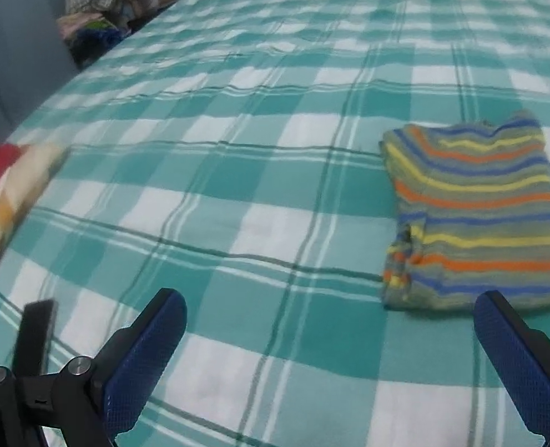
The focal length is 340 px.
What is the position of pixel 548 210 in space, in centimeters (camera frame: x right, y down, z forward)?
(26.2, -0.7, 25.5)

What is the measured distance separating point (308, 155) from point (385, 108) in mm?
141

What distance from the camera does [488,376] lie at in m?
0.209

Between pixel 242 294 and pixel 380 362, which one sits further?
pixel 242 294

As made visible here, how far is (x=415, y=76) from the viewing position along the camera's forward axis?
492mm

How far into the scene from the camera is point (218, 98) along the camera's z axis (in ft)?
1.920

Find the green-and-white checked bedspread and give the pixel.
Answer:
(278,115)

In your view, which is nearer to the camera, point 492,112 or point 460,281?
point 460,281

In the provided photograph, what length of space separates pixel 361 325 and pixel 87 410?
0.809 feet

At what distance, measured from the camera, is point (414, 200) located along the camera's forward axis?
0.322 meters

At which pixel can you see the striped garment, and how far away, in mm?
(481,215), 293 mm

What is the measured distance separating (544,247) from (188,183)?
0.419 metres

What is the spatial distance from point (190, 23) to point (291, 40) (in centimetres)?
61.2

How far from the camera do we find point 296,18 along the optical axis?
85.8cm

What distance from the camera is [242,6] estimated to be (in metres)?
1.093

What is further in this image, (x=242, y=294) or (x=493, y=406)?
(x=242, y=294)

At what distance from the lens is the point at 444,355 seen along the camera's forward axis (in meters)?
0.233

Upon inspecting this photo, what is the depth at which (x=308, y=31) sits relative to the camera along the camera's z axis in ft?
2.494

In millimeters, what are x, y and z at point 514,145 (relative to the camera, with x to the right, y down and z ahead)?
(278, -88, 322)
